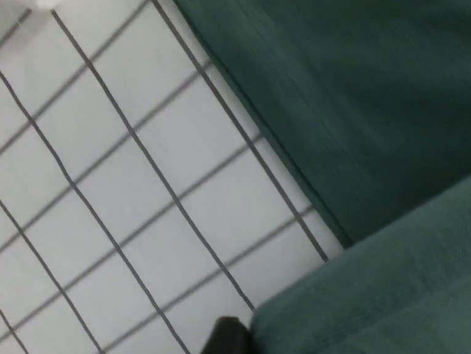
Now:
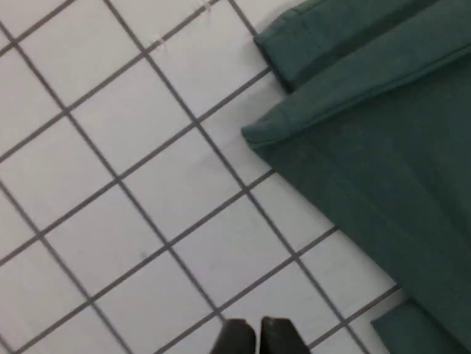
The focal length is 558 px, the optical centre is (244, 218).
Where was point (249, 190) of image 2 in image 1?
out of view
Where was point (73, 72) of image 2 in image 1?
out of view
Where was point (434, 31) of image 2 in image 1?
out of view
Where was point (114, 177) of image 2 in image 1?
out of view
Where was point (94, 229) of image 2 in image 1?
out of view
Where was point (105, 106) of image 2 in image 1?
out of view
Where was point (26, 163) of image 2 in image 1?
out of view
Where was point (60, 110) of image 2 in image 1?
out of view
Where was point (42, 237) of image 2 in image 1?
out of view
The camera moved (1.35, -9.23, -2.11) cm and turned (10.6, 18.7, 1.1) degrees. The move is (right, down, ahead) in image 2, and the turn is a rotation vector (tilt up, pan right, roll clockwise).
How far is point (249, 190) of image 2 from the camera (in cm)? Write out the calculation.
Match in image 1: out of view, so can't triangulate
Depth by eye ≈ 27.0 cm
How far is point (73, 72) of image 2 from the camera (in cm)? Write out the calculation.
Match in image 1: out of view, so can't triangulate
Depth by eye ≈ 27.0 cm
